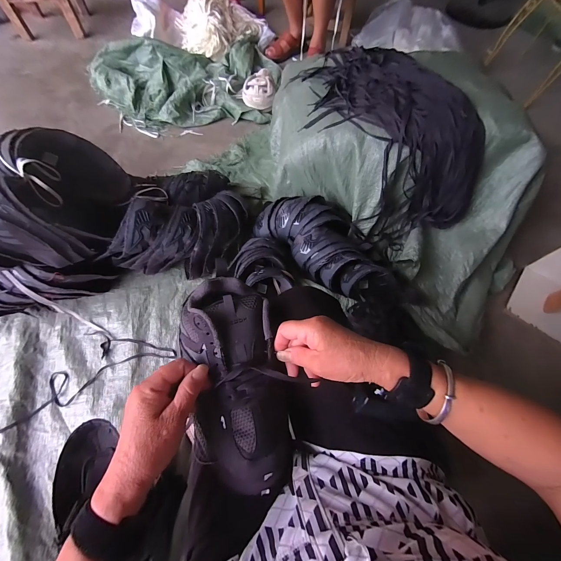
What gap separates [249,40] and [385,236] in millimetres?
1296

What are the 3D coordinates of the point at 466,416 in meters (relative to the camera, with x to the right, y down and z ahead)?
(0.182, 0.132, 0.257)

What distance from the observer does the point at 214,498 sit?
30.3 centimetres

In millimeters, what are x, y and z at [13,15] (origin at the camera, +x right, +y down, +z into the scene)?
(-1378, -1366, 1359)

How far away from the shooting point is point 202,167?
3.354ft

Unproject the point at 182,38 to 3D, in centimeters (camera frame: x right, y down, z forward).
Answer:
(-53.6, -131.8, 143.9)

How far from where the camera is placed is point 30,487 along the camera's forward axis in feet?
1.966

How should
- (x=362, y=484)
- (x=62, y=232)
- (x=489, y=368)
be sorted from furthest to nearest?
(x=489, y=368) > (x=62, y=232) > (x=362, y=484)

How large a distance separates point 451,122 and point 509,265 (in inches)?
21.15

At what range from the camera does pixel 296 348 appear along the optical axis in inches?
12.47

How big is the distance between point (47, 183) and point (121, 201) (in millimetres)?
157

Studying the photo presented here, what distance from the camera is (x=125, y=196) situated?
741mm

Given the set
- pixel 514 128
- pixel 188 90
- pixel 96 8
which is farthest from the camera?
pixel 96 8

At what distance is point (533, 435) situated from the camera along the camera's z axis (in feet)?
0.771

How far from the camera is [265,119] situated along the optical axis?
1.159 meters

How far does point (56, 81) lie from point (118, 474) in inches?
73.40

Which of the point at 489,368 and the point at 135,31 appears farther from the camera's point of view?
the point at 135,31

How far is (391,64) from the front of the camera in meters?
0.774

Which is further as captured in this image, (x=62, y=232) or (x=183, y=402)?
(x=62, y=232)

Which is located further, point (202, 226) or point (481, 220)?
point (481, 220)

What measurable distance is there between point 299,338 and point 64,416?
0.738m

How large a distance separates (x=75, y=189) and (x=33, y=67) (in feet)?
4.332

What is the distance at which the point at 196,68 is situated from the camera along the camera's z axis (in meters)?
1.314
